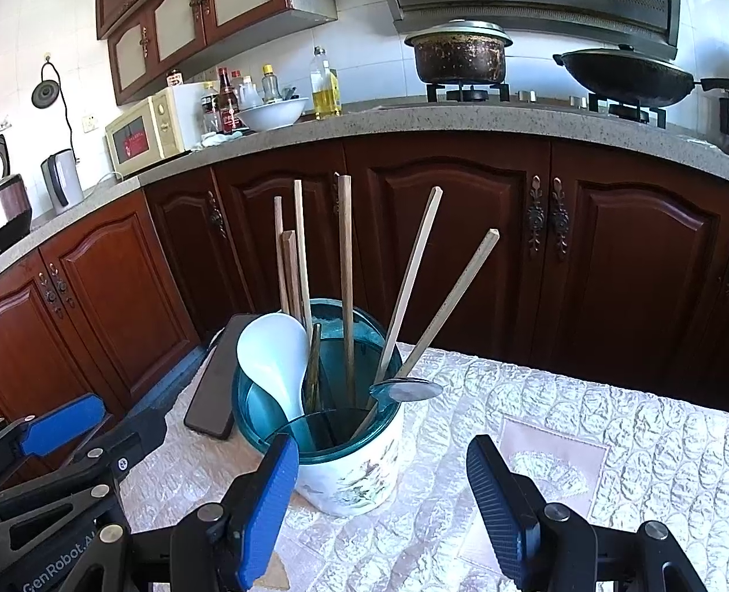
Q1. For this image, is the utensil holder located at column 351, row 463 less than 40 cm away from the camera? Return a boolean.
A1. True

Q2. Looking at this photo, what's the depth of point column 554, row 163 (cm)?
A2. Its depth is about 52.5 cm.

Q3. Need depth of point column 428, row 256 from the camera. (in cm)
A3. 73.4 cm from the camera.

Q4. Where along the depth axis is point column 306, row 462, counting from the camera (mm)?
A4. It's roughly 187 mm from the lens.

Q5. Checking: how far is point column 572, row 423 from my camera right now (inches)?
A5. It's about 9.9 in away.

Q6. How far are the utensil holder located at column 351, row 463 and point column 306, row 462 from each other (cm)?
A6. About 2.7 cm, straight-line.

